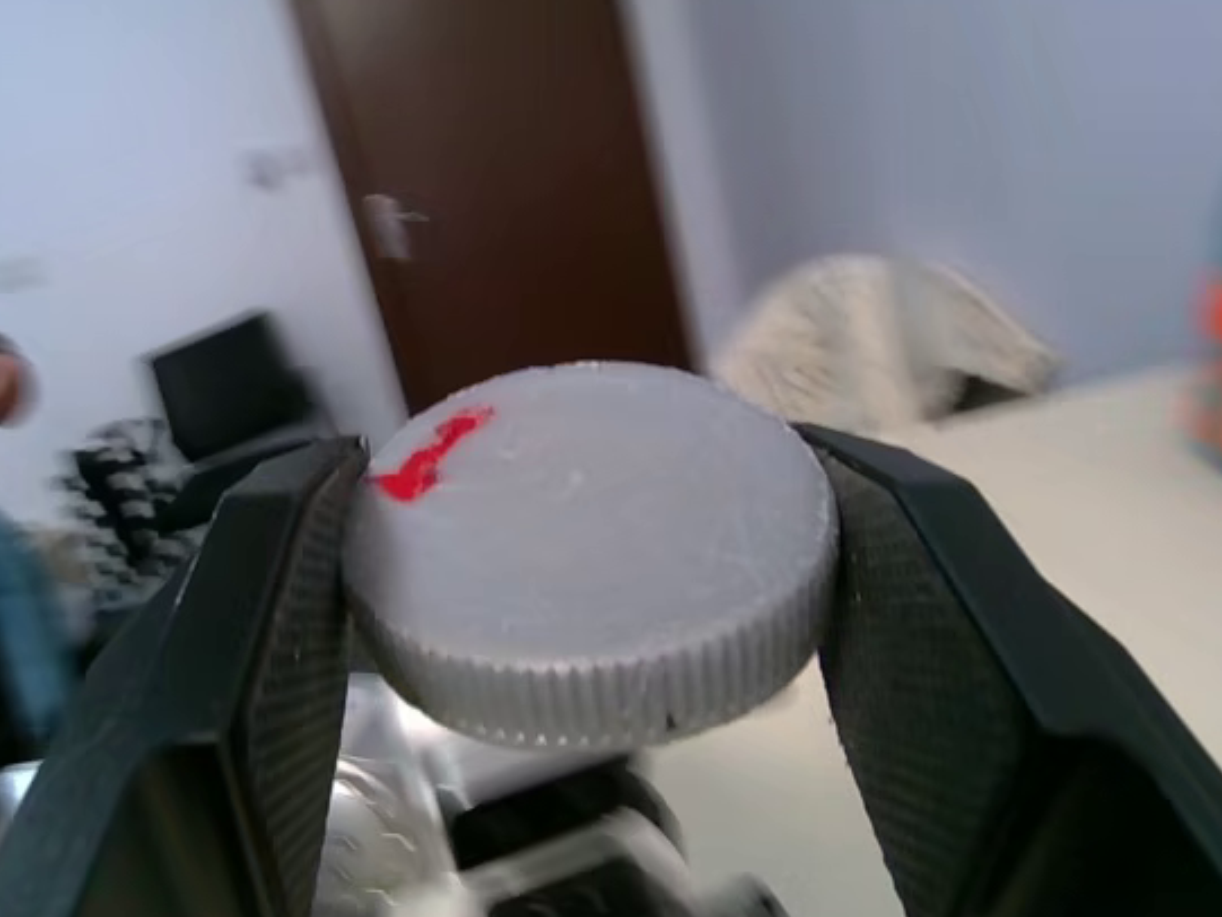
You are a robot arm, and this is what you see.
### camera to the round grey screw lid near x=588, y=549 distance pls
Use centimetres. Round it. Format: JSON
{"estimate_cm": 9}

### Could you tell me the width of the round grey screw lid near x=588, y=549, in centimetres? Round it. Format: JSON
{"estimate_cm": 5}

